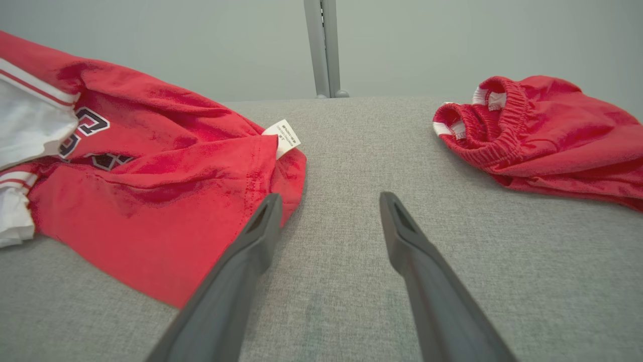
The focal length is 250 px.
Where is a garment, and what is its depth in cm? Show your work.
Position in the image: (159, 177)
Edge pixels: (81, 255), (166, 84)
Size in pixels = √((166 - 81)² + (255 - 84)²) = 191 px
Actual size ≈ 14.9 cm
Distance = focal length · actual size / size in pixels = 250 · 14.9 / 191 = 19.5 cm
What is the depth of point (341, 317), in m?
0.137
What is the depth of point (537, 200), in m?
0.178
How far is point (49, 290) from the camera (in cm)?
16.6
